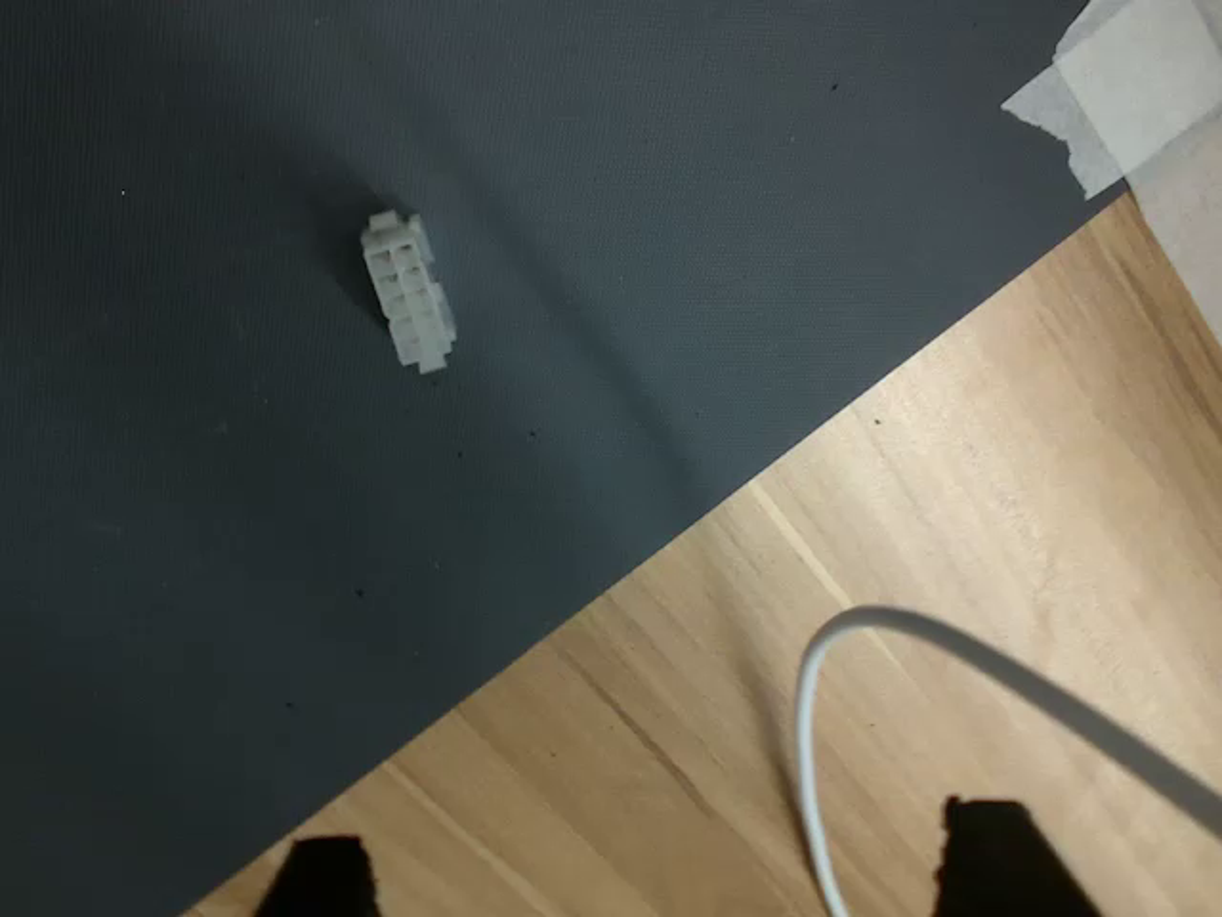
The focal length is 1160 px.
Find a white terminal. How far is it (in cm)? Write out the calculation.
Position in the image: (411, 289)
Edge pixels: (383, 212), (436, 371)
Size in the image = √((436 − 383)² + (371 − 212)²) = 168 px
Real size ≈ 3.1 cm
Depth = focal length × real size ÷ size in the image = 1160 × 3.1 ÷ 168 = 21.4 cm
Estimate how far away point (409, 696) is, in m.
0.271
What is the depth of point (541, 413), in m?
0.252
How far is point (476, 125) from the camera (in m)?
0.231
